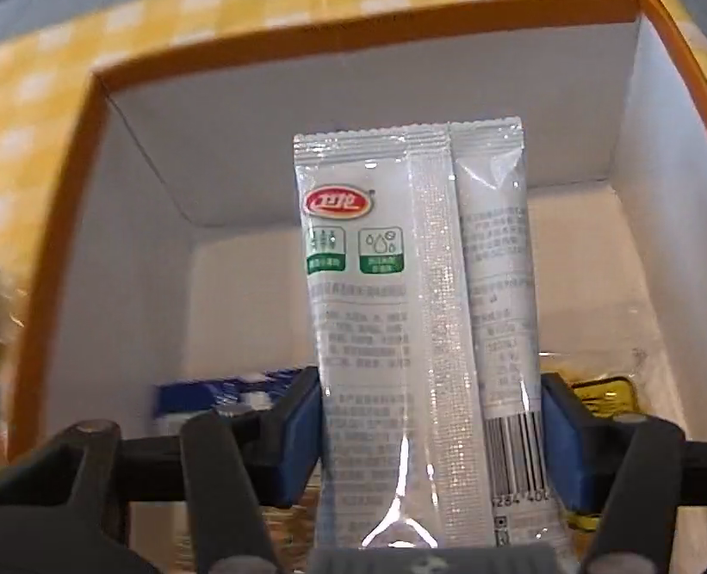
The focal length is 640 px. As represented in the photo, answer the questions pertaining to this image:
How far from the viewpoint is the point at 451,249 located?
13.9cm

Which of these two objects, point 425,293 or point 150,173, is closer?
point 425,293

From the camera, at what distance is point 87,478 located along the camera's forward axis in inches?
3.20

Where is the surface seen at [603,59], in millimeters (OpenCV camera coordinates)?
(93, -85, 219)

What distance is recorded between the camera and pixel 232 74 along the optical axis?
22.2cm

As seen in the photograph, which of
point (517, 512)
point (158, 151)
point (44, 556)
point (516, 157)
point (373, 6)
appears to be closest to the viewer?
point (44, 556)

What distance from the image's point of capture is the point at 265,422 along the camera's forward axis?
106mm

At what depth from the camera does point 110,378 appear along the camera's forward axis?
8.44 inches

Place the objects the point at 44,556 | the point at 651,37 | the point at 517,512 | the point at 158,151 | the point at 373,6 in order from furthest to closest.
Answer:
the point at 373,6, the point at 158,151, the point at 651,37, the point at 517,512, the point at 44,556

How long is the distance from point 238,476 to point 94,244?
6.31 inches

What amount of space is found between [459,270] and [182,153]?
162 mm

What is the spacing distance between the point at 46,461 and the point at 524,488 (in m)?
0.088

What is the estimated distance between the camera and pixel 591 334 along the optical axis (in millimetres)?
255

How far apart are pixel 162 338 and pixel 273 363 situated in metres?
0.049

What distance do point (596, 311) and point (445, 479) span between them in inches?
6.35

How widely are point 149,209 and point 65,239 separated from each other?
0.068m

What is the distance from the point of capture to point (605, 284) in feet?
0.864

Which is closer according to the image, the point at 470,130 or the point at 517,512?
the point at 517,512

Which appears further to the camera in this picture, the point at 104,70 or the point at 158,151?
the point at 158,151

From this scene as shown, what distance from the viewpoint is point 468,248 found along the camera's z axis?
5.46 inches

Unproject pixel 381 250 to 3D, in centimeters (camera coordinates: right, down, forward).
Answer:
(0.6, -0.8, 14.1)

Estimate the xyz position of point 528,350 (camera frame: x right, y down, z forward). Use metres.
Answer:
(0.036, 0.013, 0.130)

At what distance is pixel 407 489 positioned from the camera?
0.124 meters
